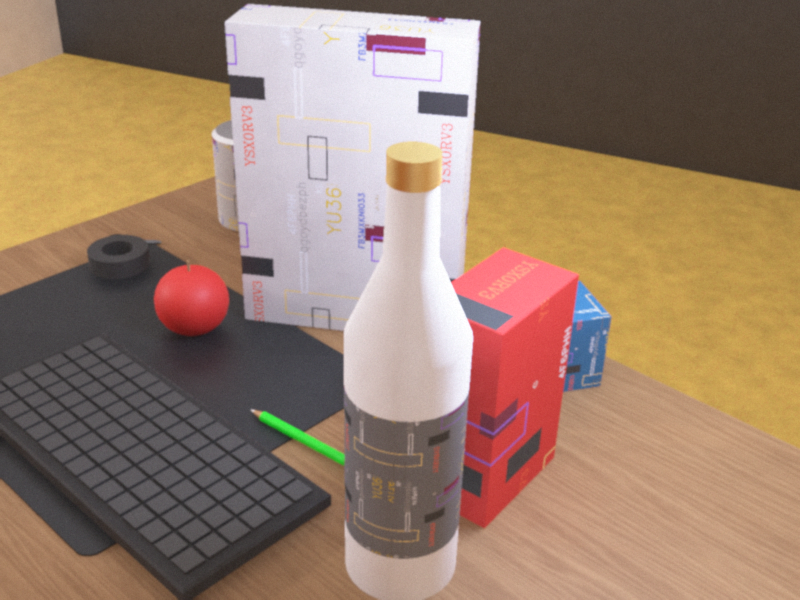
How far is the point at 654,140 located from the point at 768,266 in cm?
79.0

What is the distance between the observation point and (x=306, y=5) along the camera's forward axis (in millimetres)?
3844

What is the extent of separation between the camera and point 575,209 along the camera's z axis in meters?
3.20

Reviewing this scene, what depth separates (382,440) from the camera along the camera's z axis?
1.878 feet

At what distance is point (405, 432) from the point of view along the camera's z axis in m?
0.57

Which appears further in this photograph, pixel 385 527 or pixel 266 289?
pixel 266 289

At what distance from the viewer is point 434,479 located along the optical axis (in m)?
0.59

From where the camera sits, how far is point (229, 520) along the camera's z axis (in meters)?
0.68

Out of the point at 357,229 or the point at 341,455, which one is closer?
the point at 341,455

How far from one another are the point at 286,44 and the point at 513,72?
294.3cm

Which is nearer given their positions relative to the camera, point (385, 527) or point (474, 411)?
point (385, 527)

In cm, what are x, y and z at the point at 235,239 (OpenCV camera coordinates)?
(-18.1, -6.6, 107.0)

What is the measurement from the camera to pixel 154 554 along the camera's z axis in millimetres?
649

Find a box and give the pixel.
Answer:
(512, 375)

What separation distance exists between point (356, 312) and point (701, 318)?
2237 mm

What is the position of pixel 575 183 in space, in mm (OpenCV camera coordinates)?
(608, -404, 3378)

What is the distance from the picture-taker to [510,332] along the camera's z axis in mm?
621

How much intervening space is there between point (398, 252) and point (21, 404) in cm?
40.5
